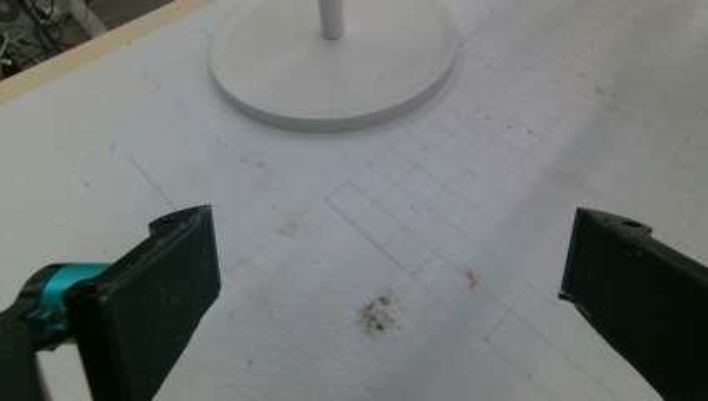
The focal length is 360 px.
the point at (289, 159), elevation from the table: 0 mm
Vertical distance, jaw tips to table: 95 mm
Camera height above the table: 195 mm
